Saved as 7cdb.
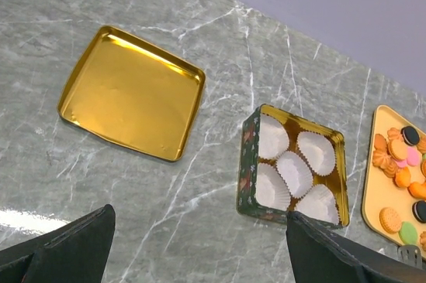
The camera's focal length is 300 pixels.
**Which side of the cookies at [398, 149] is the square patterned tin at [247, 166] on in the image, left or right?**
Left

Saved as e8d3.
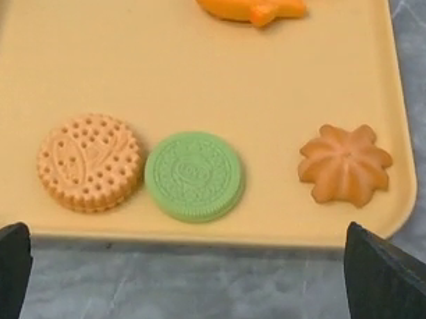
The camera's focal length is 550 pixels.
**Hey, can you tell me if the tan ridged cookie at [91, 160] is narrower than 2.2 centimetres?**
No

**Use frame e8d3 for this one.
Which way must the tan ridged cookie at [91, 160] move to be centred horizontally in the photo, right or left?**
Right

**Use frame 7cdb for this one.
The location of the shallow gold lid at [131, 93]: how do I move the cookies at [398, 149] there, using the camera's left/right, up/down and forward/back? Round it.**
Left: 51 centimetres, up: 6 centimetres, back: 18 centimetres

